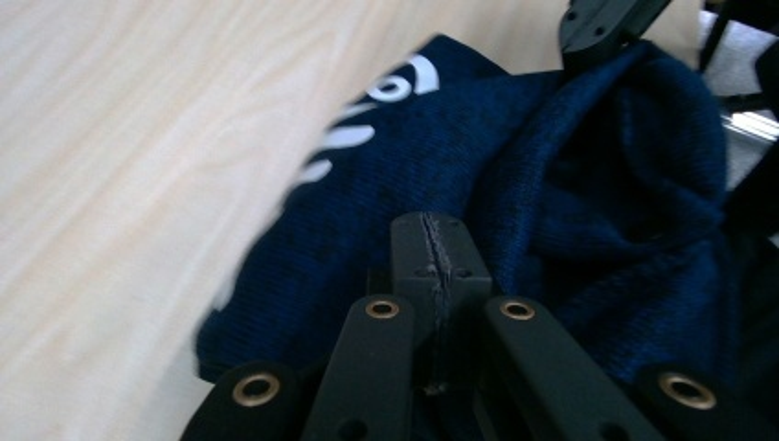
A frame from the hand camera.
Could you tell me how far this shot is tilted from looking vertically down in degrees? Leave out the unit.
26
